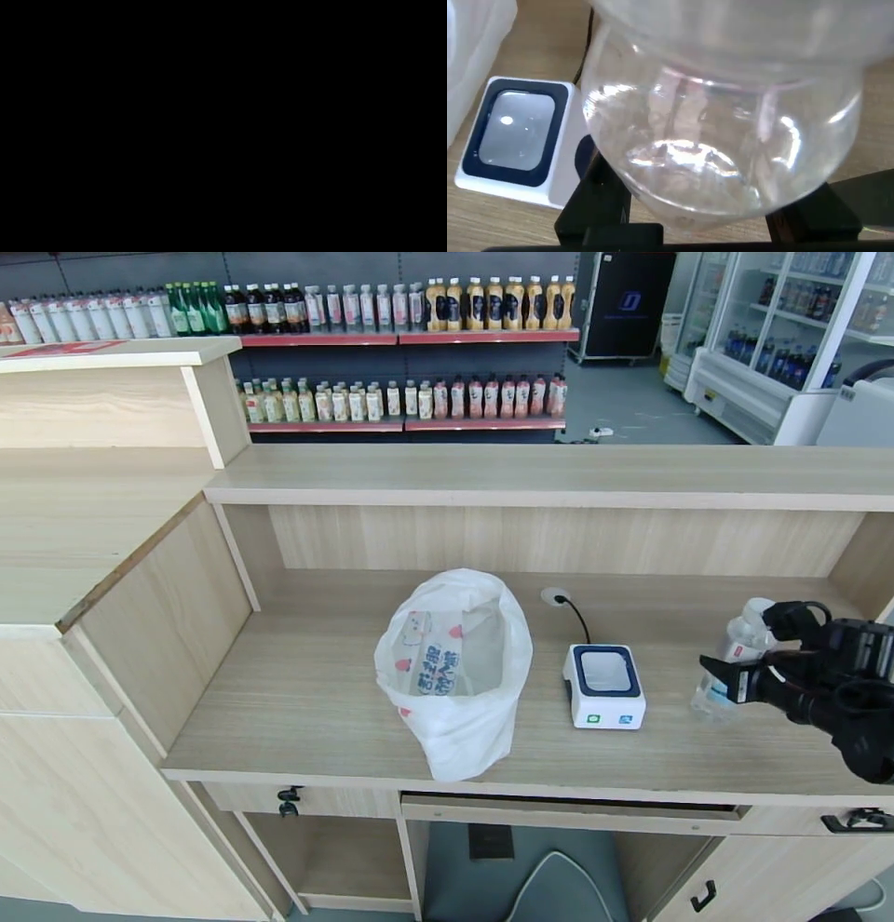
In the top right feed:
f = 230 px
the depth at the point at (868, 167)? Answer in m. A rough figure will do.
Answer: approx. 0.21 metres
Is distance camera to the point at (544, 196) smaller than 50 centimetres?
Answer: yes
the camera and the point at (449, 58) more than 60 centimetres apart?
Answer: no
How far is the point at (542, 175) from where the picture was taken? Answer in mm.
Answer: approx. 190 millimetres
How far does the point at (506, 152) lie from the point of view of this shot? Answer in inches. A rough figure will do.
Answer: approx. 8 inches
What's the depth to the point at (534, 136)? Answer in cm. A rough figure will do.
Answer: approx. 20 centimetres
